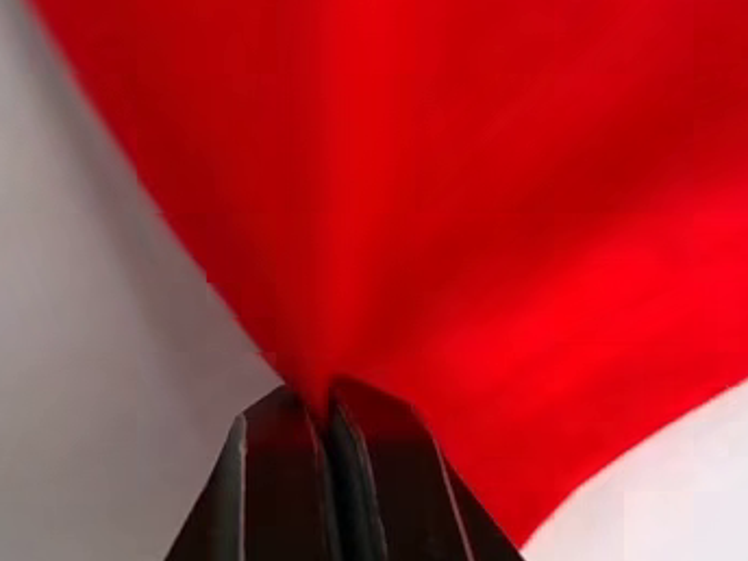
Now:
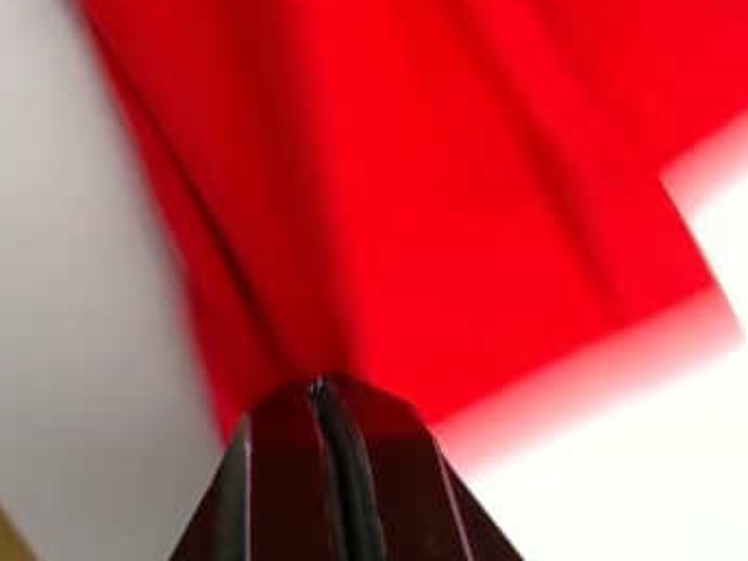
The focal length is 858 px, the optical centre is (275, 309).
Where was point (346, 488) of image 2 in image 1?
on the gripper
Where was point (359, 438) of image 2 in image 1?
on the gripper
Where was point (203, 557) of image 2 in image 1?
on the gripper
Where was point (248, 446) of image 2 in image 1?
on the gripper
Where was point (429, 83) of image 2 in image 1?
out of view
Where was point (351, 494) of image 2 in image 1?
on the gripper
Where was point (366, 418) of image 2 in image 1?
on the gripper
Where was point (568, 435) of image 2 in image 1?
out of view
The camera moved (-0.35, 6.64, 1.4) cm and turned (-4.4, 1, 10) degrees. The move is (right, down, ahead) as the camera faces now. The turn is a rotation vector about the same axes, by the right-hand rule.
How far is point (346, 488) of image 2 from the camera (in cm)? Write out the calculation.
Match in image 1: it moves with the camera, so can't triangulate
Depth ≈ 7.2 cm
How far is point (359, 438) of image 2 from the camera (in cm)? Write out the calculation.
Match in image 1: it moves with the camera, so can't triangulate
Depth ≈ 7.5 cm
